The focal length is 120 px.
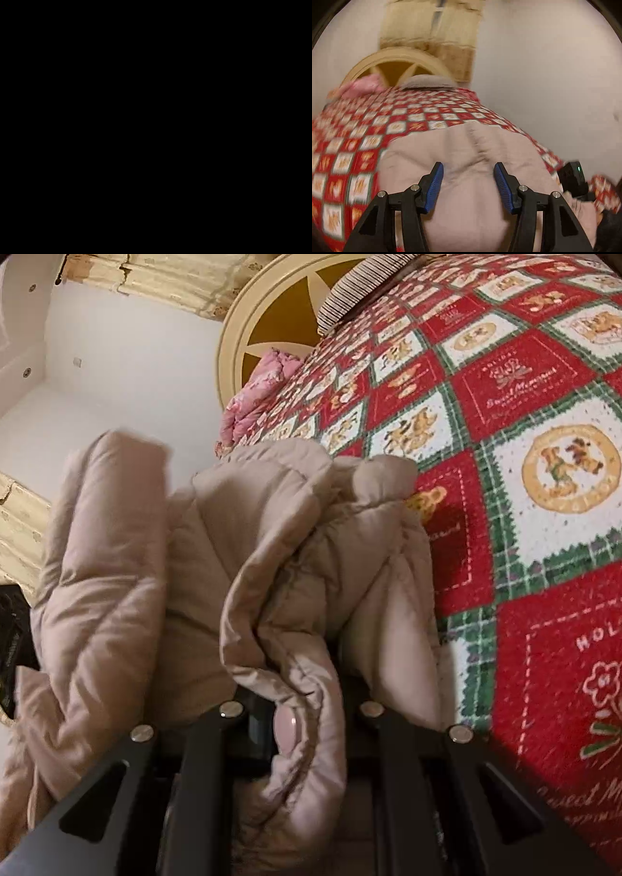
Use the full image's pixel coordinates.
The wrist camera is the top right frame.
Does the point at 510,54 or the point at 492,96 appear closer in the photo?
the point at 510,54

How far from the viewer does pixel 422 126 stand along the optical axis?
521 mm

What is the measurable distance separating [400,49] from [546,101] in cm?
190.0

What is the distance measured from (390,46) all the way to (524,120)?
2.075 meters

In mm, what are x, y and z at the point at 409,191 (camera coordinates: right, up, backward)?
(-39, -38, -66)

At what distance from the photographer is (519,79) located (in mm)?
1456

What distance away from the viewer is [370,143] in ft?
1.086

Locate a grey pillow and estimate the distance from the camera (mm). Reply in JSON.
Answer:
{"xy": [428, 82], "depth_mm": 1181}

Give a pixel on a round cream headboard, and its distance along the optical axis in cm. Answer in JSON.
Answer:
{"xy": [397, 64], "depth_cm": 113.1}

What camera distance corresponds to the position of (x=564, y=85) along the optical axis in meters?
0.909

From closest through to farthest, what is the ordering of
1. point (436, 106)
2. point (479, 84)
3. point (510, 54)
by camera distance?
point (436, 106), point (510, 54), point (479, 84)

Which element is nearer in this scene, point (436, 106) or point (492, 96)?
point (436, 106)

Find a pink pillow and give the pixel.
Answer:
(362, 87)

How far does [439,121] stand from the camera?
1.973 ft

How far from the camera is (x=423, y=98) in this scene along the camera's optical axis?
0.957 meters

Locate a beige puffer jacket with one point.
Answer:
[432, 147]

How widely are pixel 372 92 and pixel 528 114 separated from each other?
1828mm

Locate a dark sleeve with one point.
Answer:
(610, 228)

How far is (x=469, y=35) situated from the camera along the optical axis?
1.324 metres

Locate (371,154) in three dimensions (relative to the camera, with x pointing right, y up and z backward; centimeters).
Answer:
(-31.1, -6.9, -28.9)

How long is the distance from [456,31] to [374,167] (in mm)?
1826

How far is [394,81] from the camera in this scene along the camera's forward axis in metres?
1.230
